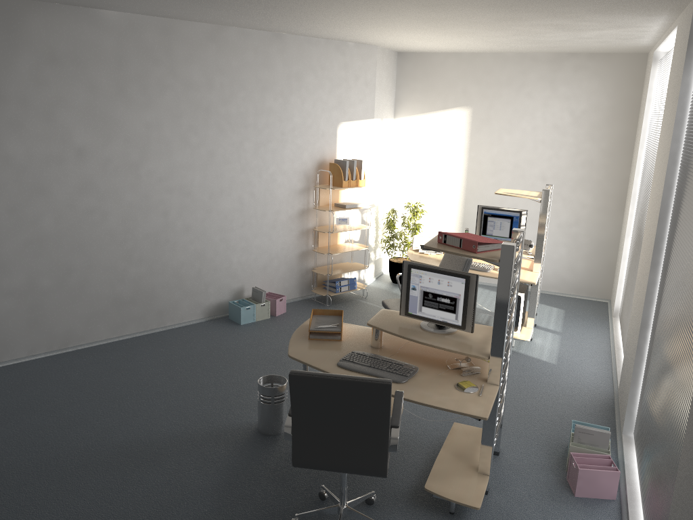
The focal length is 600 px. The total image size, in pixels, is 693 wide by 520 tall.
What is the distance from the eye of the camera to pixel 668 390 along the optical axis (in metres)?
3.13

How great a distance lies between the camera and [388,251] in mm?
7929

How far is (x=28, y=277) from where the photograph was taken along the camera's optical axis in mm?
5170

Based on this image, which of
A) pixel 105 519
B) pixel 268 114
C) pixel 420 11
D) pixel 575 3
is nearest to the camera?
pixel 105 519

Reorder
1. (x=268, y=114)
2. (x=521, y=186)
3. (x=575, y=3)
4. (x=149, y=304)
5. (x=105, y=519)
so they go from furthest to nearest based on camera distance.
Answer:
1. (x=521, y=186)
2. (x=268, y=114)
3. (x=149, y=304)
4. (x=575, y=3)
5. (x=105, y=519)

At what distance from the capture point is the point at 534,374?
5405 mm

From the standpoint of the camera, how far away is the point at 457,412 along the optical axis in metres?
3.17

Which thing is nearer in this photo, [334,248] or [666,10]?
[666,10]

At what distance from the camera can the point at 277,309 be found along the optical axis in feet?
21.7

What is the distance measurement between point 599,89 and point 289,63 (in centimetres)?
368

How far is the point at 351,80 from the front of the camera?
7.05 metres

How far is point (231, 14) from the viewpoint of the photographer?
16.8 ft

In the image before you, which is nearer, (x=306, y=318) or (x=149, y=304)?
(x=149, y=304)

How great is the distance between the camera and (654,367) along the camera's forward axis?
12.3ft

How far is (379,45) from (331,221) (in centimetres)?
217

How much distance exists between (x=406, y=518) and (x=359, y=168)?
4399 mm

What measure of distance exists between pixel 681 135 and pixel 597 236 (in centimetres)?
385

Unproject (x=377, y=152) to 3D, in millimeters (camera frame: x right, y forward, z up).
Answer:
(394, 7677, 1372)

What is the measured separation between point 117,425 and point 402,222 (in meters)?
4.74

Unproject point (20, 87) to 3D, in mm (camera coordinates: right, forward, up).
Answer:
(-2622, 4829, 1391)

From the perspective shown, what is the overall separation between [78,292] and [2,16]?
2341 millimetres

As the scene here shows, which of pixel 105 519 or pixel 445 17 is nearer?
pixel 105 519

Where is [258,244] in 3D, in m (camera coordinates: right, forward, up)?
(-0.97, 6.67, 0.17)
